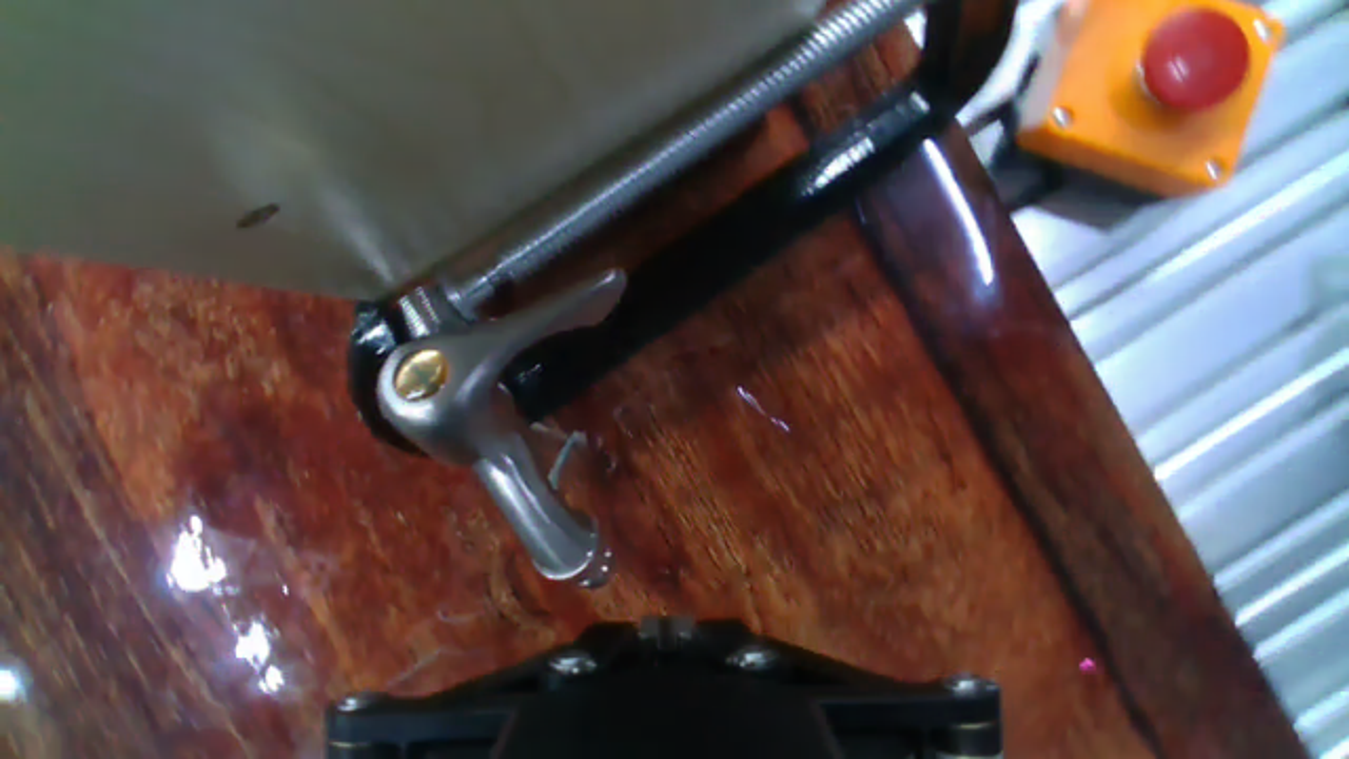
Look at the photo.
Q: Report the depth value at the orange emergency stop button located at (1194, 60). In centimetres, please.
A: The camera is 35.2 centimetres from the orange emergency stop button located at (1194, 60).
